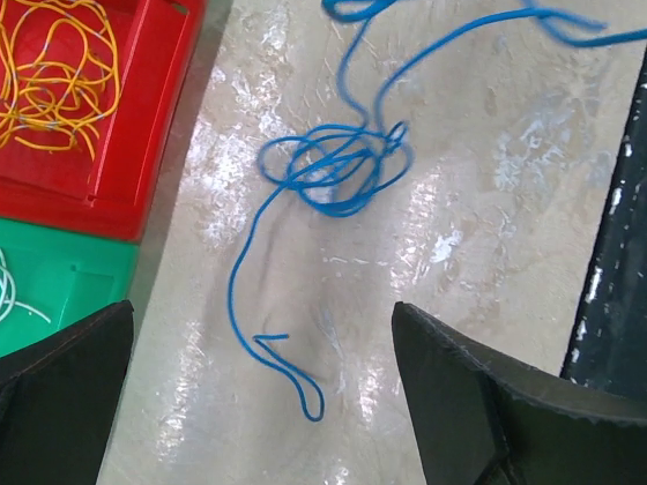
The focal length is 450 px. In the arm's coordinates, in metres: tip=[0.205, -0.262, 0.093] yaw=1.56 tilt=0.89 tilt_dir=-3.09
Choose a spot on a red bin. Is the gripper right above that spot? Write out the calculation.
Red bin: pixel (154, 0)
Where the gripper would land: (280, 296)
Offset right in the image ≈ -0.049 m
Offset up in the image ≈ 0.126 m
Image right, in the arm's axes = (cos(yaw), sin(yaw)) = (cos(1.56), sin(1.56)) = (0.011, 1.000)
Image up, in the arm's axes = (-sin(yaw), cos(yaw)) = (-1.000, 0.011)
Move = offset right × image right + offset up × image up = -0.049 × (0.011, 1.000) + 0.126 × (-1.000, 0.011) = (-0.127, -0.048) m
New position = tip + move = (0.205, -0.262) + (-0.127, -0.048) = (0.078, -0.310) m
Distance to move = √((-0.127)² + (-0.048)²) = 0.136 m
Lined up (within 0.02 m)? 0.136 ≥ 0.02, so no
